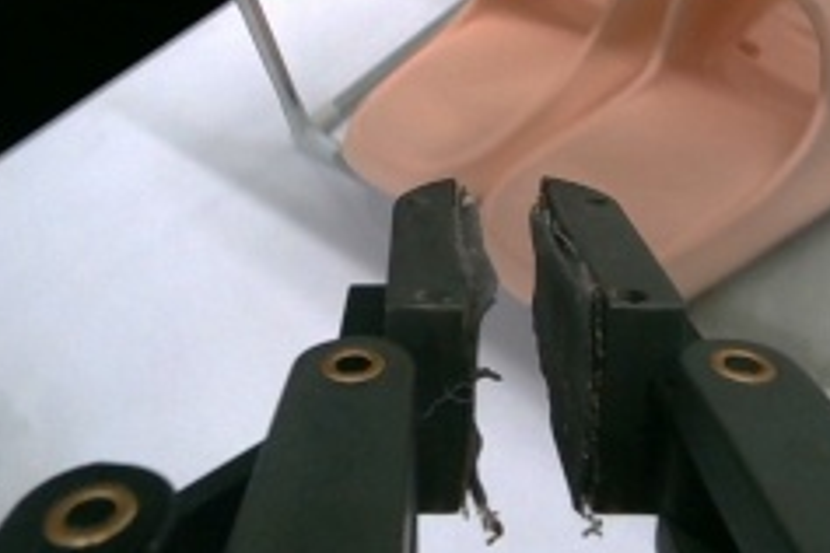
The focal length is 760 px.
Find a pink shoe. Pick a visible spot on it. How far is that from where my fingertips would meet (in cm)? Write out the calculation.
Where the fingertips would meet: at (492, 257), depth ≈ 11.2 cm
Pink shoe: at (782, 103), depth ≈ 31.8 cm
Forward = object depth - fingertip depth = 31.8 - 11.2 = 20.6 cm
Right of the fingertips ≈ 13.9 cm
Down from the fingertips ≈ -4.9 cm
Total distance = sqrt(forward^2 + right^2 + down^2) = sqrt(20.6^2 + 13.9^2 + (-4.9)^2) = 25.3 cm
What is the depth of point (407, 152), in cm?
33.0
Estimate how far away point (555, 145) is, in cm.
31.7
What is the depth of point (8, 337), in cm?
36.0
